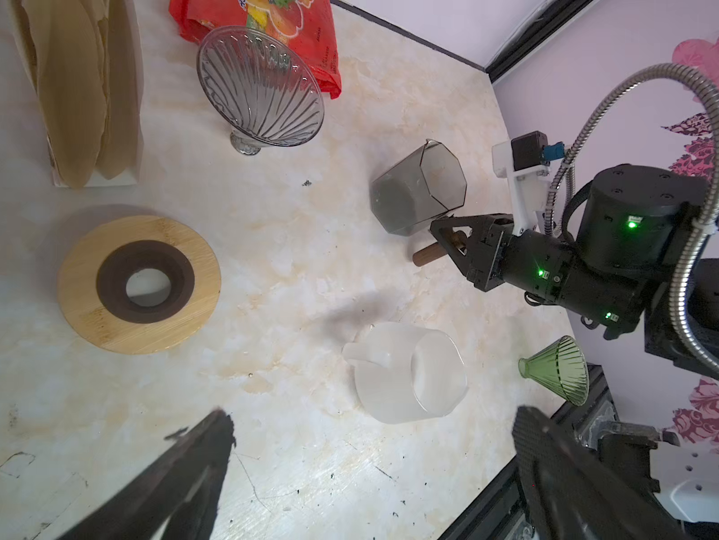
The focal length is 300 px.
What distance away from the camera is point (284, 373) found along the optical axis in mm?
302

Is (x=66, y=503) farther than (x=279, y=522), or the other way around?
(x=279, y=522)

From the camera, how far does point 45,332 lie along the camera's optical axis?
0.730 feet

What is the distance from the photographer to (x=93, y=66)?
20.3cm

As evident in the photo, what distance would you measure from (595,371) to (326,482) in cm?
67.9

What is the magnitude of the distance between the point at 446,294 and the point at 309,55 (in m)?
0.353

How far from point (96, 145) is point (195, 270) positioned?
0.351ft

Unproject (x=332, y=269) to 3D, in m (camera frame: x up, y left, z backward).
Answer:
(0.001, 0.031, -0.357)

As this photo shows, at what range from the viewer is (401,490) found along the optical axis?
34.3cm

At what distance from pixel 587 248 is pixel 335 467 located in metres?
0.296

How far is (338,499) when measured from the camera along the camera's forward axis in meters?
0.304

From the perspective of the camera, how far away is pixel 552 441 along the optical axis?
0.077 meters

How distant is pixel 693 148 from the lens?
0.512 m

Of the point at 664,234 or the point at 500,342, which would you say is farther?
the point at 500,342

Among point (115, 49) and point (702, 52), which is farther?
point (702, 52)

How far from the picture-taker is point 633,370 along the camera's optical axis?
2.092 ft

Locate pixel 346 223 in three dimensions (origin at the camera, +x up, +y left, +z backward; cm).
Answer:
(5.6, 1.5, -38.2)

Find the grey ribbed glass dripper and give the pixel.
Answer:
(262, 89)

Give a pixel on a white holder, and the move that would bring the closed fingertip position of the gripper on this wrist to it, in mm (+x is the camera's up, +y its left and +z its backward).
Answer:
[136,140], offset (145, 183, -150)

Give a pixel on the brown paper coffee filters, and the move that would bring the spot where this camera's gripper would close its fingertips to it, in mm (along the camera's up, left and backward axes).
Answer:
(74,93), offset (156, 191, -106)
